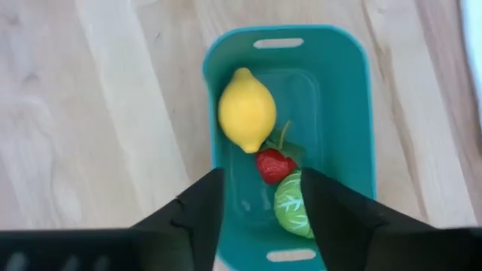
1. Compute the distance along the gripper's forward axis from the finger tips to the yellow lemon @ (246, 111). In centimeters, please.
6.3 centimeters
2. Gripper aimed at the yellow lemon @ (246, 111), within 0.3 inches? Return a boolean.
false
